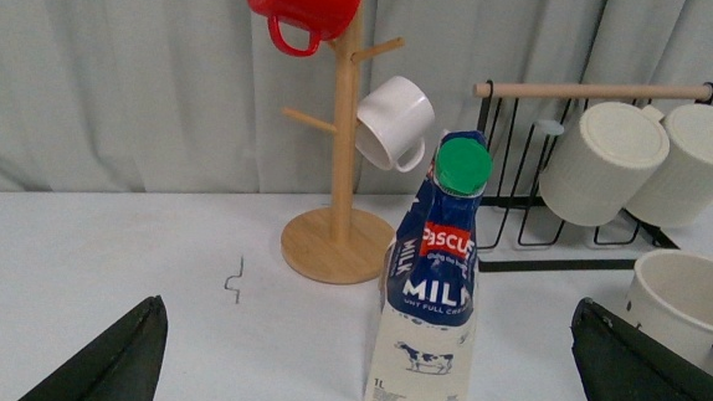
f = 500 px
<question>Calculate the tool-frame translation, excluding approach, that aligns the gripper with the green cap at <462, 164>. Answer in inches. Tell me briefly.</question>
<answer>You'd move 2.8 in to the right and 1.9 in down.</answer>
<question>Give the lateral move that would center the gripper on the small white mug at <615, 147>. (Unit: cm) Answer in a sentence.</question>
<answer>Laterally, the small white mug at <615, 147> lies away from the gripper tips by 24.7 cm to the right.</answer>
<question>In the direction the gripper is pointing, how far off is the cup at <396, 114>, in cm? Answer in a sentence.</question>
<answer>For the fingertips to be even with the cup at <396, 114>, the arm must advance 36.4 cm.</answer>
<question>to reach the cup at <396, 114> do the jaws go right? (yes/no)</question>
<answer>Yes.</answer>
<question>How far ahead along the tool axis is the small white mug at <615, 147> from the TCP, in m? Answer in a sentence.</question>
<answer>Looking down the gripper's axis, the fingertips are behind the small white mug at <615, 147> by 0.306 m.</answer>
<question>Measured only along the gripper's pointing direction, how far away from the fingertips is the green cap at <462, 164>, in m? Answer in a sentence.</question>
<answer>Along where the gripper points, the separation between its tips and the green cap at <462, 164> is 0.164 m.</answer>
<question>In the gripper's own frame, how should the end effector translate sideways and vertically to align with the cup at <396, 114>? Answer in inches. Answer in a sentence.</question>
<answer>Move the gripper 2.7 in to the right and 3.8 in down.</answer>
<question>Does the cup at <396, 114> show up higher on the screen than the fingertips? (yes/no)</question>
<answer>Yes.</answer>
